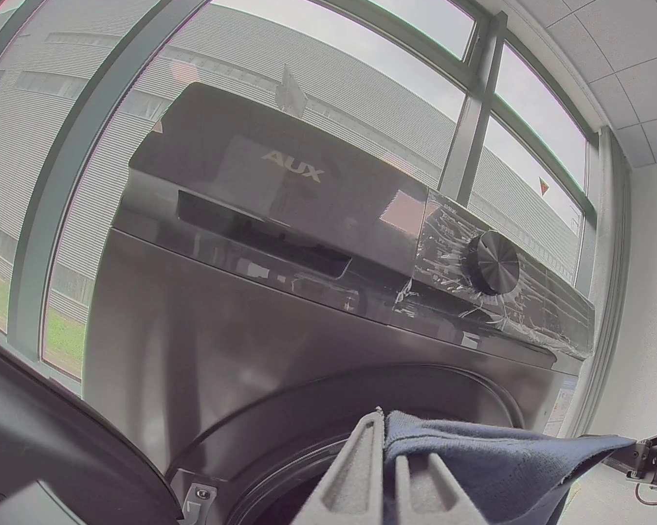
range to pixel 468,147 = 100.3 centimetres.
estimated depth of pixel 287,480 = 16.9 centimetres.
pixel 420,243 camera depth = 18.7 centimetres.
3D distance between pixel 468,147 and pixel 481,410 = 116.5 centimetres.
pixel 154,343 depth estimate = 15.6 centimetres.
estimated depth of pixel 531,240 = 125.9 centimetres.
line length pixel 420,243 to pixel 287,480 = 22.7 centimetres.
